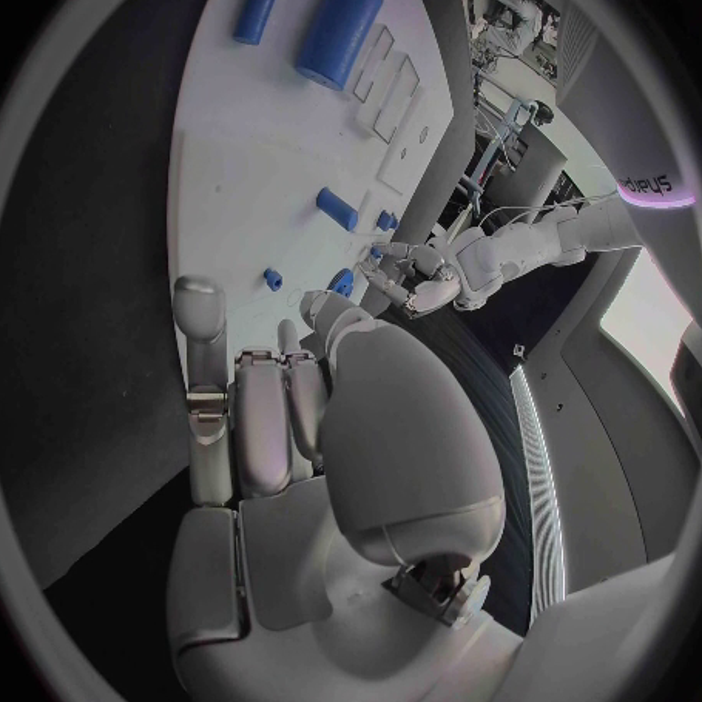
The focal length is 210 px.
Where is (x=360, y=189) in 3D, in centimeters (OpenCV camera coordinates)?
(1.2, -15.3, 21.7)

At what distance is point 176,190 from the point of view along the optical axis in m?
0.08

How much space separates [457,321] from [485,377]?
0.70 m

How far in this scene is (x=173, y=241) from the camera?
3.46 inches

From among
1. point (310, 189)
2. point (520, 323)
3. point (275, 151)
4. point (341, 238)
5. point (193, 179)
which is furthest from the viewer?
point (520, 323)

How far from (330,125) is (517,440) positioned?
228.2 centimetres

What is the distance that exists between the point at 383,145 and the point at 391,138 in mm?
36

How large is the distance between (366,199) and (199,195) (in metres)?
0.20

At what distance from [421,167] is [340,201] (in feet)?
0.80

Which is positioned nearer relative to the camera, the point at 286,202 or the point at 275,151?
the point at 275,151

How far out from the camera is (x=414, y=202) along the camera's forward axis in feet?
1.27

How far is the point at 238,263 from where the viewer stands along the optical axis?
0.458ft

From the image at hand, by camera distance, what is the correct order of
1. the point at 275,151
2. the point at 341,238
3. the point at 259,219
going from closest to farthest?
the point at 275,151 < the point at 259,219 < the point at 341,238

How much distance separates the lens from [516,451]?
1.41 meters

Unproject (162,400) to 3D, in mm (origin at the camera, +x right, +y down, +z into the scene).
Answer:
(-187, 39, 152)

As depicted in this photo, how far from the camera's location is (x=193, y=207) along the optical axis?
0.09 m

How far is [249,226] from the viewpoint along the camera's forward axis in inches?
5.09

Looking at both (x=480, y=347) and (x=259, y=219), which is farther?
(x=480, y=347)

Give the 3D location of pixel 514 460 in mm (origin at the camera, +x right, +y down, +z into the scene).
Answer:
(1362, 723, 1324)

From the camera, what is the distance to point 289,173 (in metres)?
0.13

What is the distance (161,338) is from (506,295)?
2989 millimetres

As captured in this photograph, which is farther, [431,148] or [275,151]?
[431,148]

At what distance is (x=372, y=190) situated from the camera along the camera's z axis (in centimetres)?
23.5
